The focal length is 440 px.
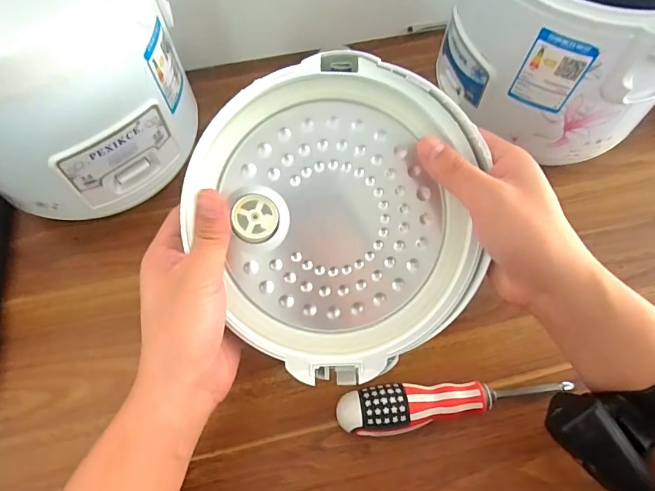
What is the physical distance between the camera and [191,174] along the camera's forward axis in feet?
0.935

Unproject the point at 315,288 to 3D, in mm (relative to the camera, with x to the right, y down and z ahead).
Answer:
(-8, 30, 309)

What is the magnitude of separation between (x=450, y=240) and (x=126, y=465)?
0.809 ft

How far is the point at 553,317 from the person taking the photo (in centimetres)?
28.0

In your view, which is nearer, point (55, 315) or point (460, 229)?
point (460, 229)

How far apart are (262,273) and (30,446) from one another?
0.244m

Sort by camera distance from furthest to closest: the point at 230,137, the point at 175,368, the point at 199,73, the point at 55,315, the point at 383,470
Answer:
1. the point at 199,73
2. the point at 55,315
3. the point at 383,470
4. the point at 230,137
5. the point at 175,368

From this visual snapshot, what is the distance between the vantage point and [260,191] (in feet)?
0.993

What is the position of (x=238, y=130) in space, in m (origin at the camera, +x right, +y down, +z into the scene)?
(-0.059, -0.076, 0.290)

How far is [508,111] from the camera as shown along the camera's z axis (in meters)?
0.398

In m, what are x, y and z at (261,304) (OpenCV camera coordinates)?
(-0.046, 0.041, 0.305)

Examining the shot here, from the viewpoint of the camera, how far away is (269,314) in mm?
305

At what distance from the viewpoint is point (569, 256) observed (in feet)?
0.841

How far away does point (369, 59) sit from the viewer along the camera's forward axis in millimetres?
288

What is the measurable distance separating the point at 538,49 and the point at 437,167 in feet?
0.480

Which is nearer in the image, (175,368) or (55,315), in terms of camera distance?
(175,368)

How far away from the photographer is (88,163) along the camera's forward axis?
348 mm

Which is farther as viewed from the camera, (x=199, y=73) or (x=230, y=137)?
(x=199, y=73)

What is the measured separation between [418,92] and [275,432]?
27.5 cm

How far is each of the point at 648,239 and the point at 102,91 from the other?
0.501 m

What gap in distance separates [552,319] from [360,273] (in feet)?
0.418

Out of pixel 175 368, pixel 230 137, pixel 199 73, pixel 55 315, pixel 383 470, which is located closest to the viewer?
pixel 175 368

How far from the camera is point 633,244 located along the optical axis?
428 mm
